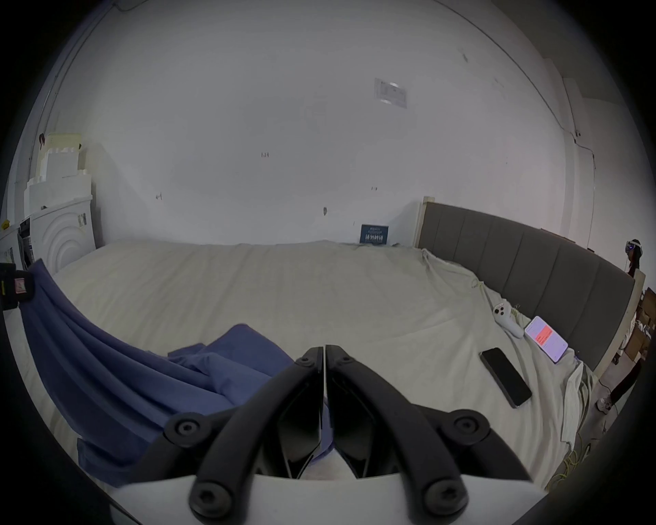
Measured from the camera, the spot at pixel (386,109) is 86.6 centimeters away.
The spot at pixel (164,331) has a depth from the camera of 29.4 centimeters.
Along the camera's viewing axis, the spot at pixel (279,221) is 99.6 centimeters out.
The picture puts the spot at pixel (407,117) at a depth of 89.9 centimeters.
The spot at pixel (458,274) is at a depth of 67.9 centimeters.
The distance from the camera to the spot at pixel (216,238) is 94.8 centimeters.
